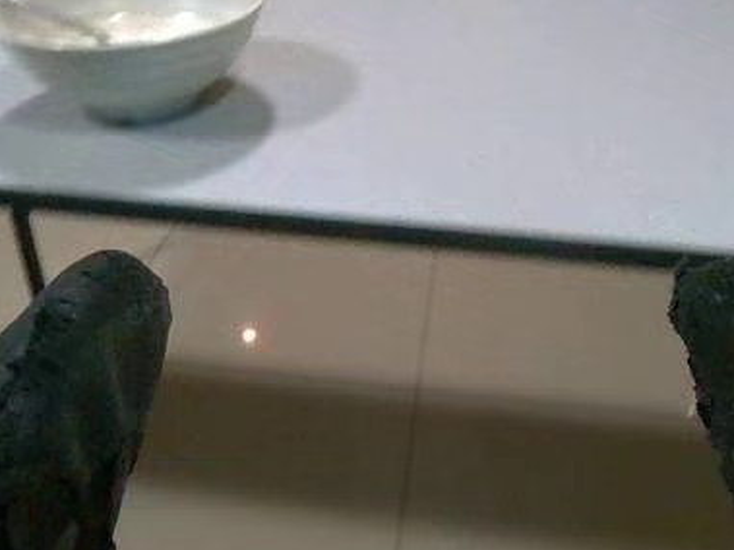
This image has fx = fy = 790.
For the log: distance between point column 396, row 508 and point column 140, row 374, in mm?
945 millimetres
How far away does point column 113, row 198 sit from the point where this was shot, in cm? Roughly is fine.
37 centimetres
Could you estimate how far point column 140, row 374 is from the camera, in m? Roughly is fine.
0.09 metres
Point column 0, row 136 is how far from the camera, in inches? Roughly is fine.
17 inches
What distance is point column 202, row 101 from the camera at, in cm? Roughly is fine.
45 centimetres
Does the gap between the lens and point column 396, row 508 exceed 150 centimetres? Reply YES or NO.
NO
